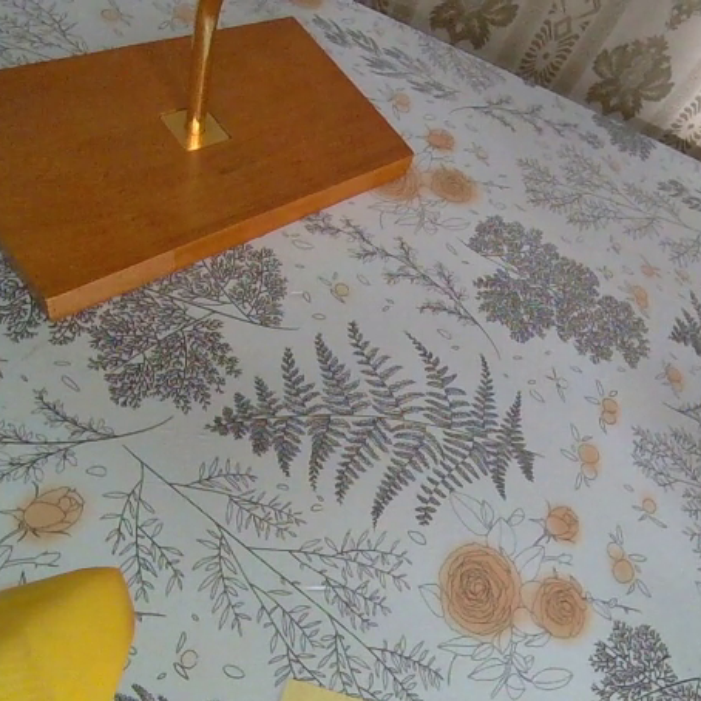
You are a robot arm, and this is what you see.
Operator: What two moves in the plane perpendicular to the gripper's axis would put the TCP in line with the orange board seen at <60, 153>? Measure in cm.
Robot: The gripper should go 16.3 cm to the left and 4.3 cm up.
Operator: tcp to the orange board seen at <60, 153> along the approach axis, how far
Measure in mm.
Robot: Close to 214 mm.
